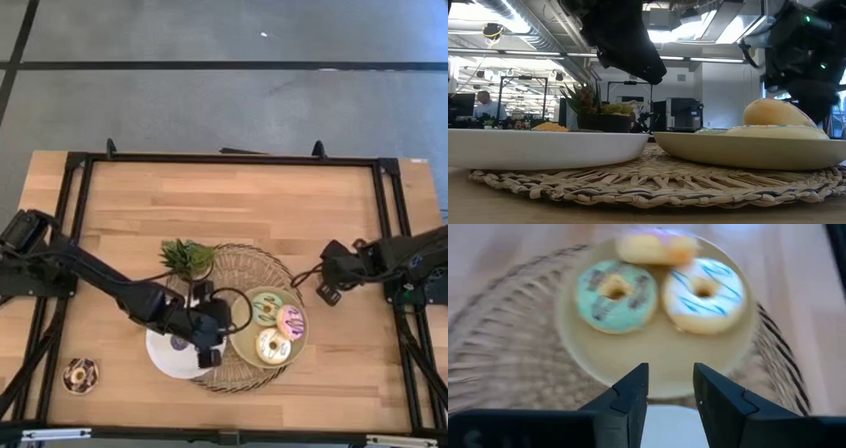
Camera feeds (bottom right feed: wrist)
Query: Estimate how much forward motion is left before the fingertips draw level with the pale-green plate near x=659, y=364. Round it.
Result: 3 in ahead.
